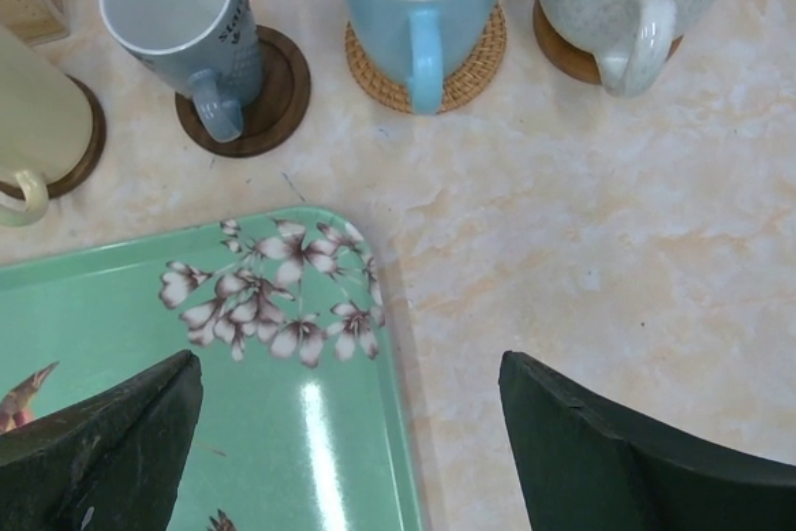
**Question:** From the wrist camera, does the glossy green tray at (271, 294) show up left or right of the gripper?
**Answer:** left

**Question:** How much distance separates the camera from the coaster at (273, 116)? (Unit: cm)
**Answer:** 33.6cm

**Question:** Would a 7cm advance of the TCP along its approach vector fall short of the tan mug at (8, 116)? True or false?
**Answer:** true

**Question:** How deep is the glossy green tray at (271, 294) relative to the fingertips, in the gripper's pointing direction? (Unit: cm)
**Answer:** 12.8cm

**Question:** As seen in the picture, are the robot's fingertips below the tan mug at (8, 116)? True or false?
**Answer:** true

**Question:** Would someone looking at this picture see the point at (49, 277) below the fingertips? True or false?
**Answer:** false

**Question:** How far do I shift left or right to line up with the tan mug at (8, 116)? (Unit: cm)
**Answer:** left: 18.8cm

